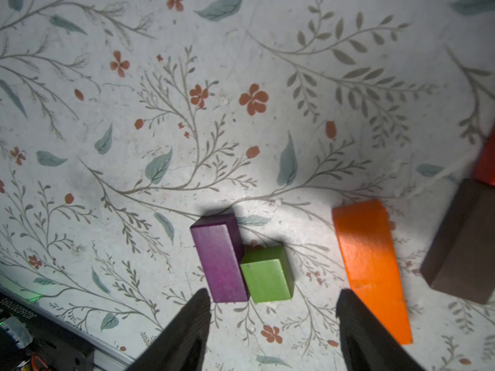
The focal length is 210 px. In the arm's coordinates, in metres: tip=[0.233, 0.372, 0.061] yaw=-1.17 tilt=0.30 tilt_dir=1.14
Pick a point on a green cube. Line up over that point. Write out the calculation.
Green cube: pixel (266, 268)
Spot straight below the gripper: (293, 241)
Gap right in the picture ~ -0.017 m
Gap up in the picture ~ -0.011 m
Picture right, in the arm's axes = (cos(yaw), sin(yaw)) = (cos(-1.17), sin(-1.17)) = (0.390, -0.921)
Picture up, in the arm's axes = (-sin(yaw), cos(yaw)) = (0.921, 0.390)
Move = gap right * picture right + gap up * picture up = -0.017 * (0.390, -0.921) + (-0.011) * (0.921, 0.390) = (-0.017, 0.011) m
Goal = tip + move = (0.233, 0.372) + (-0.017, 0.011) = (0.216, 0.383) m
Distance to move = sqrt((-0.017)**2 + 0.011**2) = 0.02025 m
Lined up to begin with (within 0.02 m)? 0.02025 >= 0.02, so no
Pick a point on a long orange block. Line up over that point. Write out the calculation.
Long orange block: pixel (361, 220)
Spot straight below the gripper: (293, 241)
Gap right in the picture ~ 0.039 m
Gap up in the picture ~ 0.025 m
Picture right, in the arm's axes = (cos(yaw), sin(yaw)) = (cos(-1.17), sin(-1.17)) = (0.390, -0.921)
Picture up, in the arm's axes = (-sin(yaw), cos(yaw)) = (0.921, 0.390)
Move = gap right * picture right + gap up * picture up = 0.039 * (0.390, -0.921) + 0.025 * (0.921, 0.390) = (0.038, -0.026) m
Goal = tip + move = (0.233, 0.372) + (0.038, -0.026) = (0.271, 0.346) m
Distance to move = sqrt(0.038**2 + (-0.026)**2) = 0.046 m
Lined up to begin with (within 0.02 m)? 0.046 >= 0.02, so no
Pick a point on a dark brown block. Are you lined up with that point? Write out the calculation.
Dark brown block: pixel (493, 217)
Spot straight below the gripper: (293, 241)
Gap right in the picture ~ 0.101 m
Gap up in the picture ~ 0.032 m
Picture right, in the arm's axes = (cos(yaw), sin(yaw)) = (cos(-1.17), sin(-1.17)) = (0.390, -0.921)
Picture up, in the arm's axes = (-sin(yaw), cos(yaw)) = (0.921, 0.390)
Move = gap right * picture right + gap up * picture up = 0.101 * (0.390, -0.921) + 0.032 * (0.921, 0.390) = (0.069, -0.081) m
Goal = tip + move = (0.233, 0.372) + (0.069, -0.081) = (0.302, 0.291) m
Distance to move = sqrt(0.069**2 + (-0.081)**2) = 0.106 m
Lined up (within 0.02 m)? 0.106 >= 0.02, so no
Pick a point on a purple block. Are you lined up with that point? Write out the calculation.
Purple block: pixel (214, 231)
Spot straight below the gripper: (293, 241)
Gap right in the picture ~ -0.051 m
Gap up in the picture ~ 0.010 m
Picture right, in the arm's axes = (cos(yaw), sin(yaw)) = (cos(-1.17), sin(-1.17)) = (0.390, -0.921)
Picture up, in the arm's axes = (-sin(yaw), cos(yaw)) = (0.921, 0.390)
Move = gap right * picture right + gap up * picture up = -0.051 * (0.390, -0.921) + 0.010 * (0.921, 0.390) = (-0.011, 0.051) m
Goal = tip + move = (0.233, 0.372) + (-0.011, 0.051) = (0.222, 0.423) m
Distance to move = sqrt((-0.011)**2 + 0.051**2) = 0.052 m
Lined up (within 0.02 m)? 0.052 >= 0.02, so no
